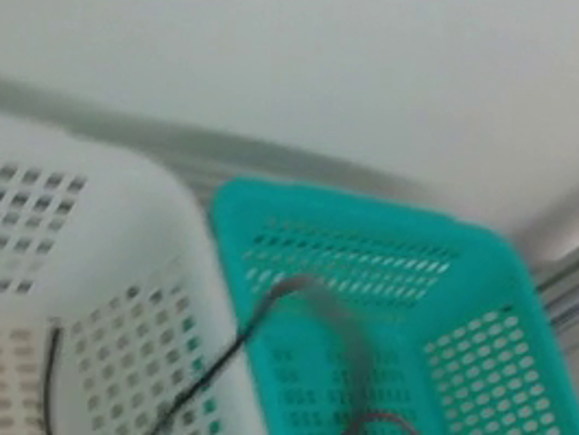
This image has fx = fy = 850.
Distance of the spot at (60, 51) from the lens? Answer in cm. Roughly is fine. 46 centimetres
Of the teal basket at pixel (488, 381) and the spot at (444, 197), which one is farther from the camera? the spot at (444, 197)
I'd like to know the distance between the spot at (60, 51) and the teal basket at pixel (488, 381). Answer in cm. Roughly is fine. 34 centimetres
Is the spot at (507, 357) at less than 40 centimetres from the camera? no
